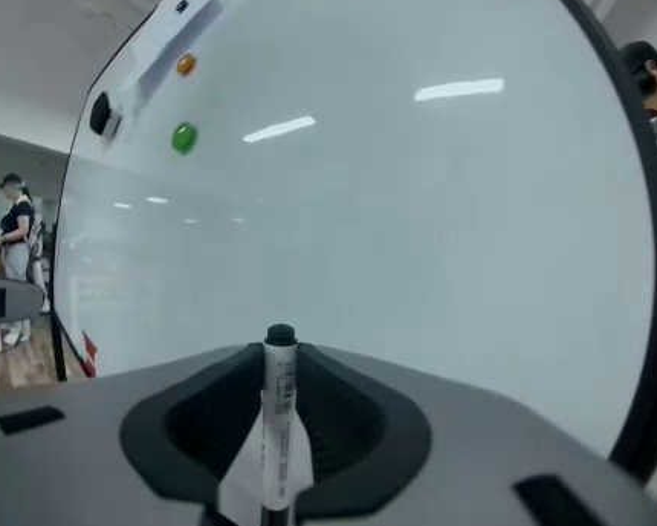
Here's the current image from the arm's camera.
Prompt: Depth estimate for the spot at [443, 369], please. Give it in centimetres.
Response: 11 centimetres

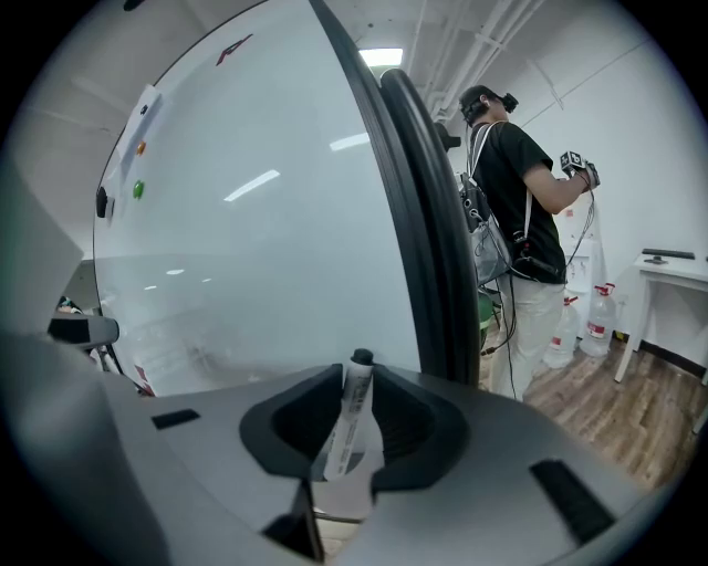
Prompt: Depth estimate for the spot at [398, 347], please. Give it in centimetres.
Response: 11 centimetres

